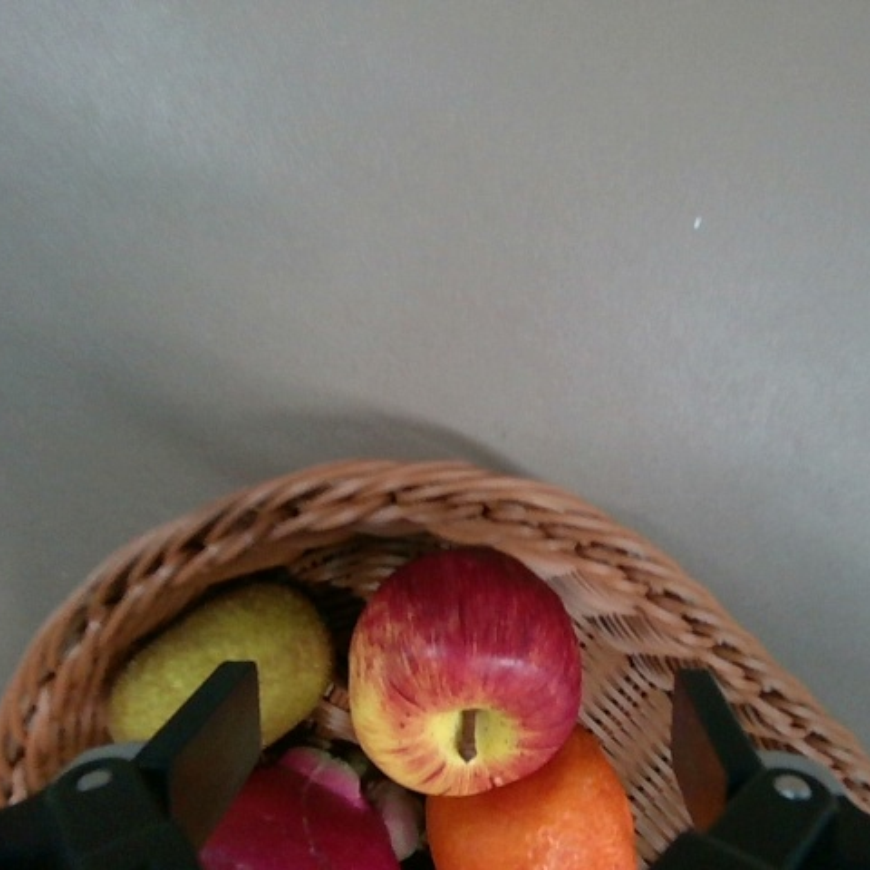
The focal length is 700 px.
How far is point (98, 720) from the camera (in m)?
0.206
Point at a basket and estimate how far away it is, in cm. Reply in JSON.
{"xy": [338, 524], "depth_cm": 19.2}
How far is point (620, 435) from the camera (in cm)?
26.0
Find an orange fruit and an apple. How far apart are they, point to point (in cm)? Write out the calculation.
Orange fruit: pixel (564, 816), depth: about 20.2 cm
Apple: pixel (463, 651), depth: about 18.9 cm
Offset across the image: about 5.9 cm
Depth offset = 20.2 - 18.9 = 1.3 cm
Total distance = sqrt(offset across the image^2 + depth offset^2) = sqrt(5.9^2 + 1.3^2) = 6.0 cm
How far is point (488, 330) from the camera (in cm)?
24.8
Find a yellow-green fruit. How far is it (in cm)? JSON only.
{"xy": [265, 624], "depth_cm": 20.4}
